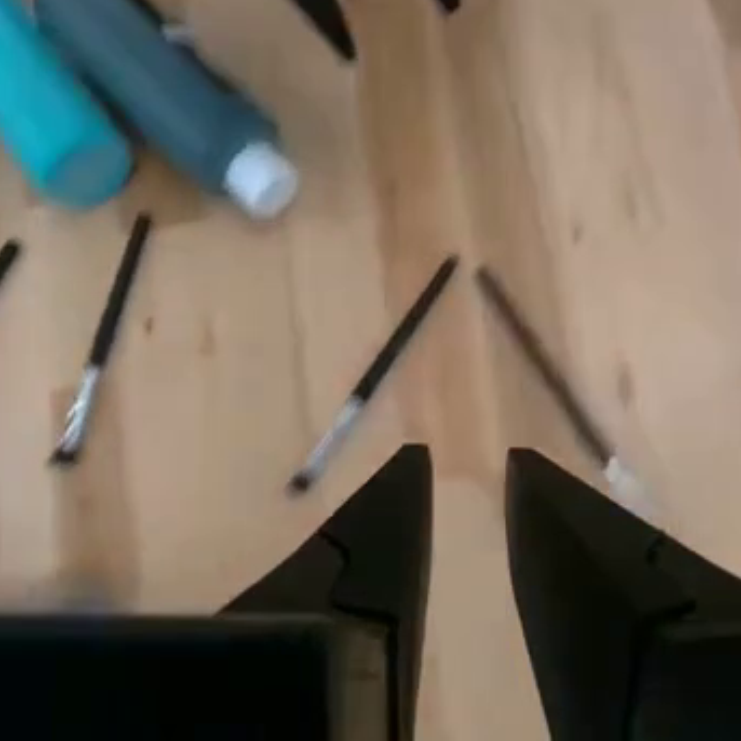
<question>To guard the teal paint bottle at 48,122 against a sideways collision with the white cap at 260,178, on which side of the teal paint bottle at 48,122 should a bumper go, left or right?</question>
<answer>Right</answer>
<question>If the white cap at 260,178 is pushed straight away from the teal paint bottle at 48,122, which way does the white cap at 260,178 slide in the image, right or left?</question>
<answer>Right</answer>
